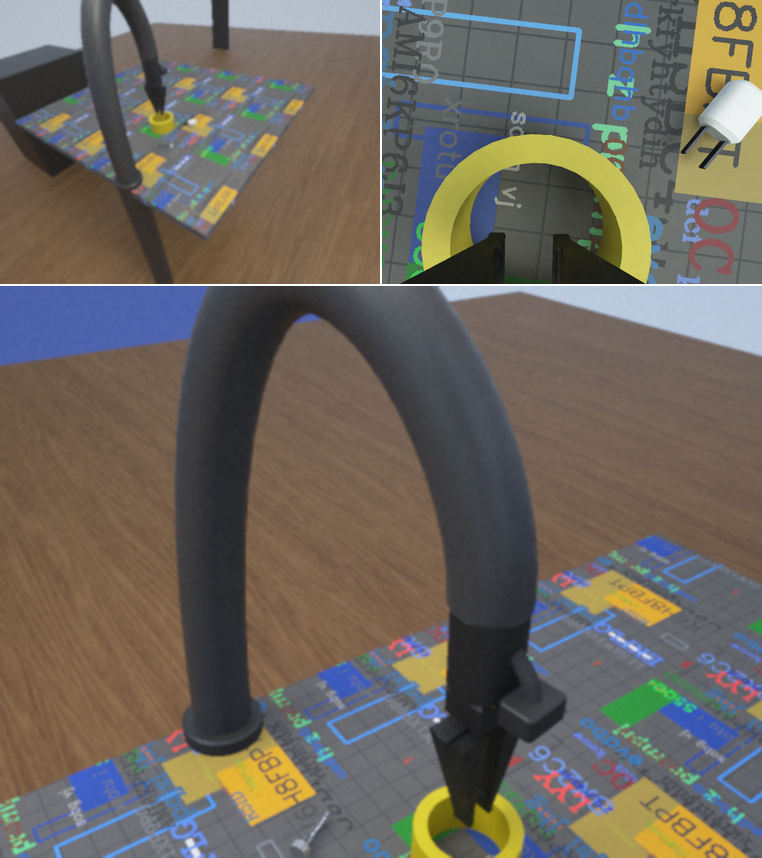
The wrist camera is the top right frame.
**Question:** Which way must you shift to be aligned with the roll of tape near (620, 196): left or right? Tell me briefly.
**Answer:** I'd say right.

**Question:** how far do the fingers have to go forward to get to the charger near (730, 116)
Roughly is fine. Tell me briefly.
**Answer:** About 5cm along the axis.

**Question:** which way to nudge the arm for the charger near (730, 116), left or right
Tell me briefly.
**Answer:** Right!

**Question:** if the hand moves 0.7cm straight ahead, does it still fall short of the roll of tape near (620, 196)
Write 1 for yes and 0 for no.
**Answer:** 1

